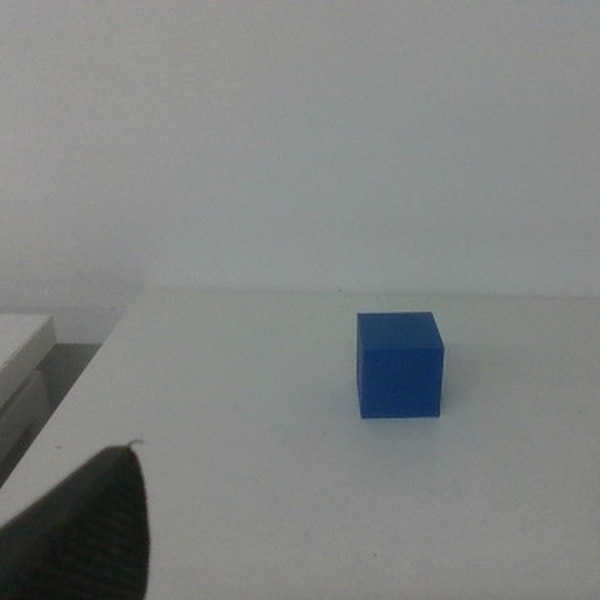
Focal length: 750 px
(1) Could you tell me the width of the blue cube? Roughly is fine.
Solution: Maybe 0.05 m.
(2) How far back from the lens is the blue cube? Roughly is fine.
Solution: About 0.44 m from the camera.
